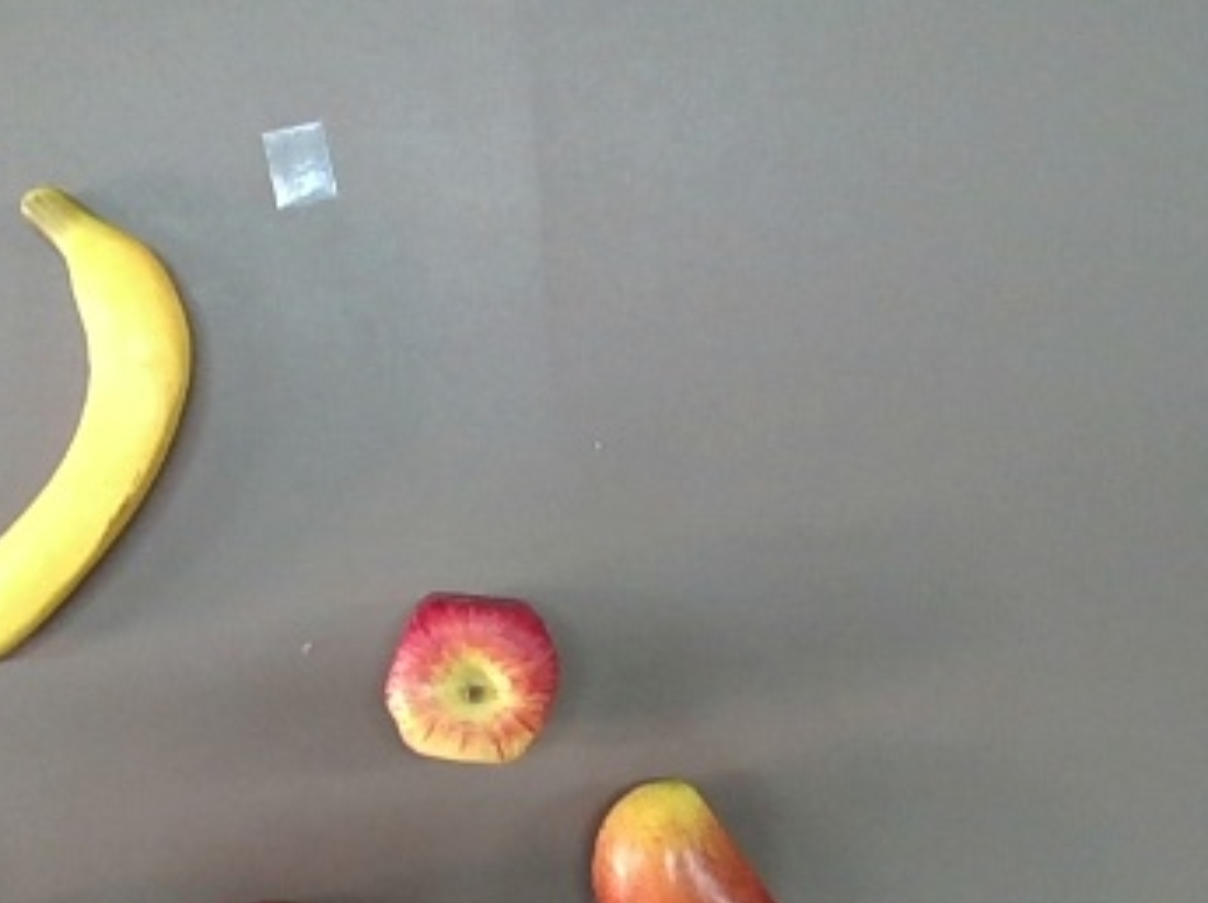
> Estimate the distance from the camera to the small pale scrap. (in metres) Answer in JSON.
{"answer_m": 0.525}
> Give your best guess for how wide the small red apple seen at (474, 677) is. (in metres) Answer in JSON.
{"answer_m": 0.061}
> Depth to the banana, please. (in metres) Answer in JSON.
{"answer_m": 0.520}
